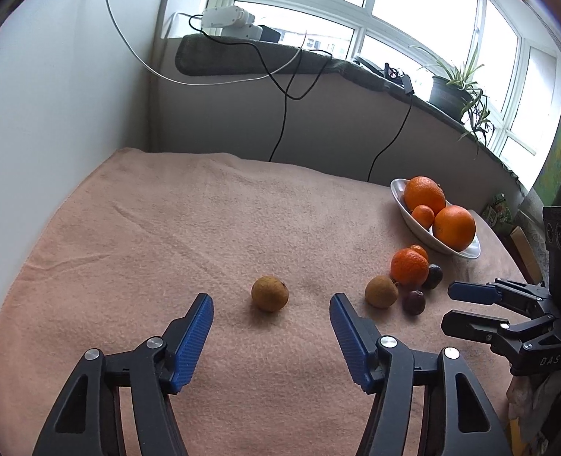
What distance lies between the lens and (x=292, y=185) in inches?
11.15

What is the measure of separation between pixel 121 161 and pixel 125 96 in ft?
0.383

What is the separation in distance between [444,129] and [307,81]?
0.396m

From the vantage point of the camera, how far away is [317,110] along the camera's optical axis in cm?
40.5

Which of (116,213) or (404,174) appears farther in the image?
(404,174)

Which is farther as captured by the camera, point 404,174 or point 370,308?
point 404,174

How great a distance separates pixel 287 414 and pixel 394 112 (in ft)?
1.793

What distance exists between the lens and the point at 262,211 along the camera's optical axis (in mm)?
234

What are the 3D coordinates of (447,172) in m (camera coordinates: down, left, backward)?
(-0.173, -0.503, -0.544)

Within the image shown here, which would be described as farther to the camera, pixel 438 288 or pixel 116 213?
pixel 438 288

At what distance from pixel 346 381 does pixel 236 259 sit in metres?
0.123

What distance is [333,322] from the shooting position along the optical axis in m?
0.107

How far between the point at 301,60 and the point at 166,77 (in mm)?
251

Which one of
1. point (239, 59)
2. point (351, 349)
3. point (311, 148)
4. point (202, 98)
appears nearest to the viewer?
point (351, 349)

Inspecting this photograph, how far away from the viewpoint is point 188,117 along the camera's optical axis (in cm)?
38.6

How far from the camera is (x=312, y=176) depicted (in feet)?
1.051

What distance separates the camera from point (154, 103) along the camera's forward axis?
0.354 meters

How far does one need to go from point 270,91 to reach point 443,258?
0.396 metres

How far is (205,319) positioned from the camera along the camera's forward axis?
101 millimetres

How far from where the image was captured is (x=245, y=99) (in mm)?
377

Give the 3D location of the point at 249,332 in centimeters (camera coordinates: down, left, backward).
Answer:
(6.7, 2.0, -13.5)

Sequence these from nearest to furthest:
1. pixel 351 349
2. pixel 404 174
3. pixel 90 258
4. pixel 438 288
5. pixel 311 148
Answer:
pixel 351 349 < pixel 90 258 < pixel 438 288 < pixel 311 148 < pixel 404 174

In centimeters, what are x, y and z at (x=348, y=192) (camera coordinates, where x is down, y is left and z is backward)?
(-5.0, -9.7, -31.3)
